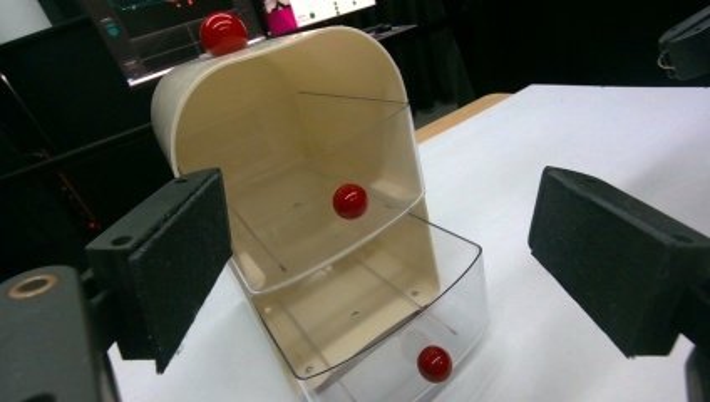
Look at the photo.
**To list the red knob seen at <350, 201> after the monitor seen at <159, 29> when naming things across the image from one edge to the other, which edge, right or left, do you begin at? Format: JSON**
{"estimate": "left"}

**Suppose a haze effect is added that grows stronger toward the bottom of the picture; which of the red knob seen at <350, 201> or the monitor seen at <159, 29> looks hazier? Format: JSON**
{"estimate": "the red knob"}

**After the monitor seen at <159, 29> and the red knob seen at <350, 201> trade places, the monitor seen at <159, 29> ends up on which side of where it started in the image, left or right? Format: JSON**
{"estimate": "right"}

**In pixel coordinates with the origin at the top-left and y increasing downward, which has the larger y value: the red knob seen at <350, 201> or the monitor seen at <159, 29>? Format: JSON**
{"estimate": "the red knob"}

